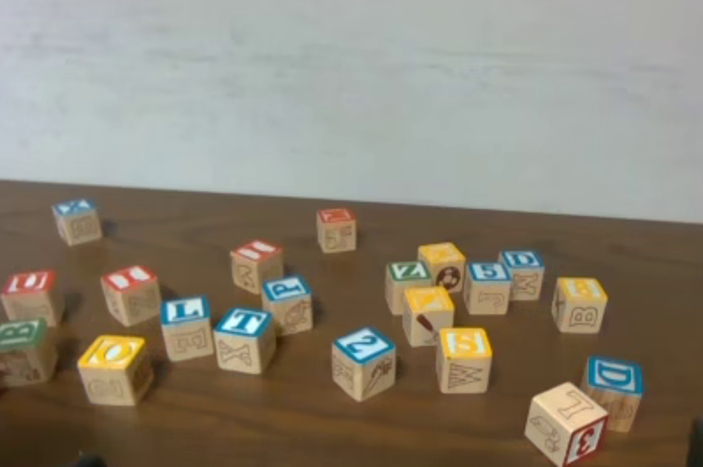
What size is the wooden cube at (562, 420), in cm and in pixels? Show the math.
True size ≈ 4.5 cm
Edge pixels: (537, 395), (593, 451)
Size in the image = √((593 − 537)² + (451 − 395)²) = 79 px
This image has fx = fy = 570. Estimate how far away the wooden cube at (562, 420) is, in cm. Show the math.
Depth = focal length × true size ÷ size in the image = 570 × 4.5 ÷ 79 = 32.5 cm
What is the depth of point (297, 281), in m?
0.408
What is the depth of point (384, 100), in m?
0.565
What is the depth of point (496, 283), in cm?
42.6
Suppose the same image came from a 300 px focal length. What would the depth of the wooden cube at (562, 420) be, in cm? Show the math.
Depth = focal length × true size ÷ size in the image = 300 × 4.5 ÷ 79 = 17.1 cm
